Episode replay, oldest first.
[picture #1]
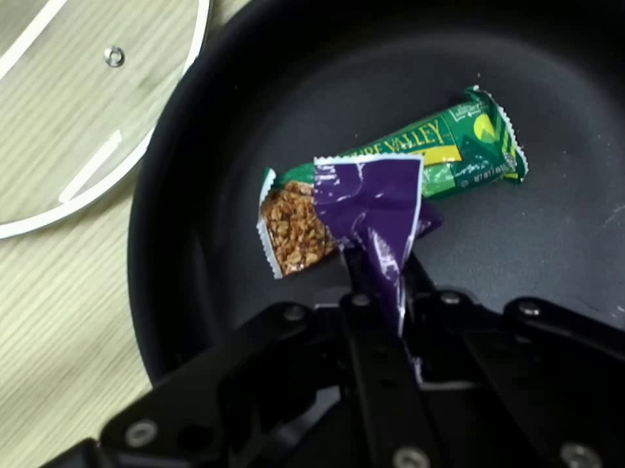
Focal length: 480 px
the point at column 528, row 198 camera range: 26 cm
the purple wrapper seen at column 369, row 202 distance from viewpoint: 15 cm
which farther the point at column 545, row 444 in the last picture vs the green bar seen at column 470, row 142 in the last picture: the green bar seen at column 470, row 142 in the last picture
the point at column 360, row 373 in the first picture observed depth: 9 cm
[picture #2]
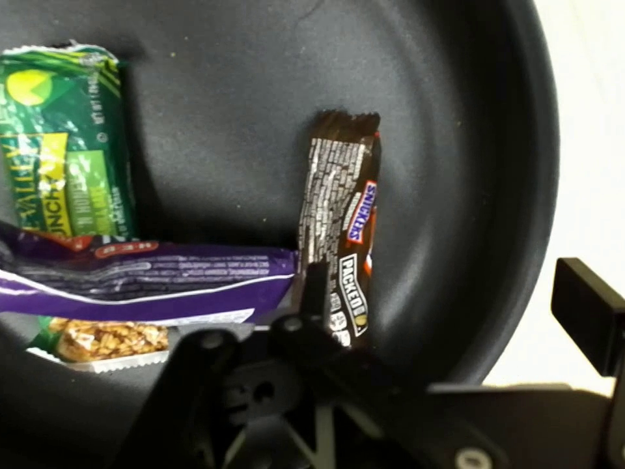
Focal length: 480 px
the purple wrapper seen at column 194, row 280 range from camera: 19 cm
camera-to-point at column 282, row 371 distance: 11 cm
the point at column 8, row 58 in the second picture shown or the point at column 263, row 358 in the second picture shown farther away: the point at column 8, row 58 in the second picture shown
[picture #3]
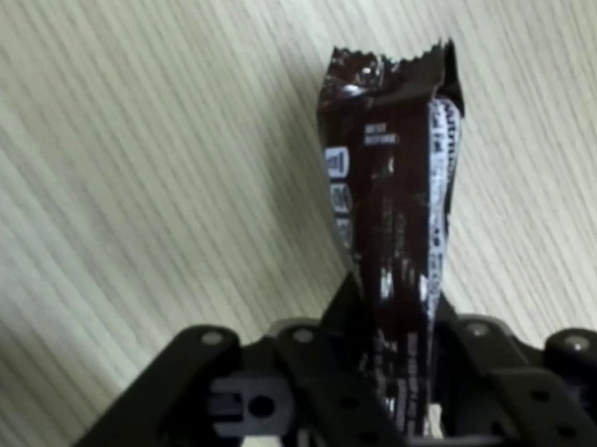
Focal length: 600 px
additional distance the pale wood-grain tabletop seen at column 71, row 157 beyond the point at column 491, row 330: 3 cm
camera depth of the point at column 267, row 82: 17 cm
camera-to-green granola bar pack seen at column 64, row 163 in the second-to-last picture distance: 19 cm
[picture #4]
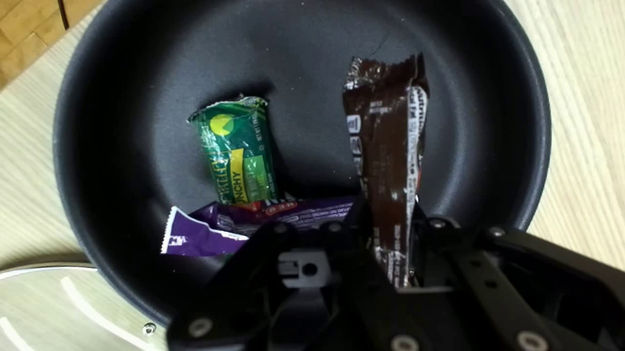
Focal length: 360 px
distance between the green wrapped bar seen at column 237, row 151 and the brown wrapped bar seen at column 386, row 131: 13 cm
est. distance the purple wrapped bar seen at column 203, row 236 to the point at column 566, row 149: 27 cm
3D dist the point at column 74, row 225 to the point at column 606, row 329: 24 cm
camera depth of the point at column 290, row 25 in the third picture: 17 cm
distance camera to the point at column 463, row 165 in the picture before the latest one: 19 cm
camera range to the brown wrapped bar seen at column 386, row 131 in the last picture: 12 cm
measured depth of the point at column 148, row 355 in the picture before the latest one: 18 cm
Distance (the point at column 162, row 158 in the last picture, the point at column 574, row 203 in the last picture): 33 cm
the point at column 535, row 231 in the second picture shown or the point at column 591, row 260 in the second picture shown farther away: the point at column 591, row 260 in the second picture shown
